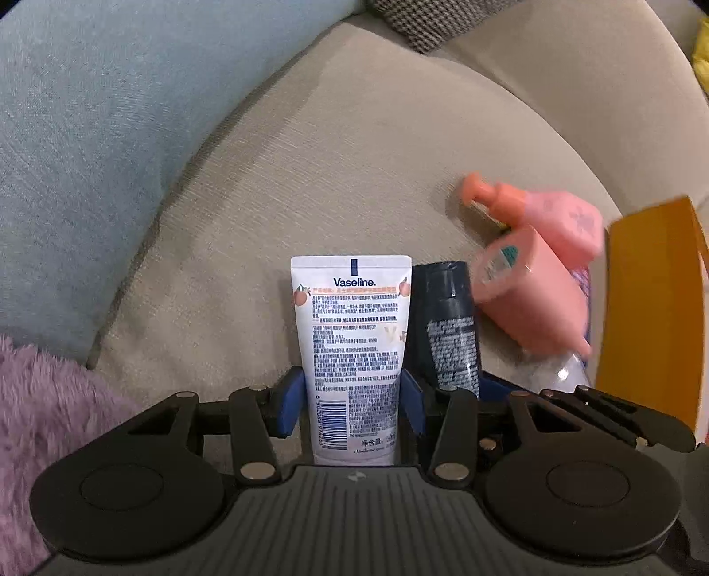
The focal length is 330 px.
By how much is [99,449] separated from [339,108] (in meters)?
0.215

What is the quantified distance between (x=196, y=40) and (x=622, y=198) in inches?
21.64

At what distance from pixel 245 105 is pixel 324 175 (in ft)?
0.221

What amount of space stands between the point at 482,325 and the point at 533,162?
182 millimetres

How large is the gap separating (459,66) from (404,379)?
0.310m

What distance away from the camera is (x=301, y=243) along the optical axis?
163 millimetres

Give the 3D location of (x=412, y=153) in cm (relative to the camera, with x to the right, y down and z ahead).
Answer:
(3.9, -9.5, 20.4)

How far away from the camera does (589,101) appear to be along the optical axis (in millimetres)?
285

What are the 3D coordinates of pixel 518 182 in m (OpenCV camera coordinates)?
(0.137, -0.096, 0.241)

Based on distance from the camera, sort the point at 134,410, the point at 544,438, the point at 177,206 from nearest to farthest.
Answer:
the point at 544,438, the point at 134,410, the point at 177,206

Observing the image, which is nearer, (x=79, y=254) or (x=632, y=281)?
(x=79, y=254)

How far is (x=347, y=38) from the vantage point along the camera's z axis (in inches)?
8.41

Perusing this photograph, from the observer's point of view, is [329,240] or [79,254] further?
[329,240]

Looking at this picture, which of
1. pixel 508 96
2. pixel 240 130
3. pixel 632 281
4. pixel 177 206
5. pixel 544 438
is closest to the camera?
pixel 544 438

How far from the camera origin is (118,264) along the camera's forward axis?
0.105m

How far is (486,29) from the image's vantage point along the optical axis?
0.261 m

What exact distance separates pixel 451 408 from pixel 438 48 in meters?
0.327

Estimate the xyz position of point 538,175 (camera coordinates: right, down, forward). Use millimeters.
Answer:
(169, -112, 257)

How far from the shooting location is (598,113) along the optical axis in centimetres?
29.2

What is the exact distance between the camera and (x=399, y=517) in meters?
0.048

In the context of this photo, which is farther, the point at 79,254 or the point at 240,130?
the point at 240,130

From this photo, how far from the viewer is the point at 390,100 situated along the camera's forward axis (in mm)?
210

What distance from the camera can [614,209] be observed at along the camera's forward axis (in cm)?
32.3
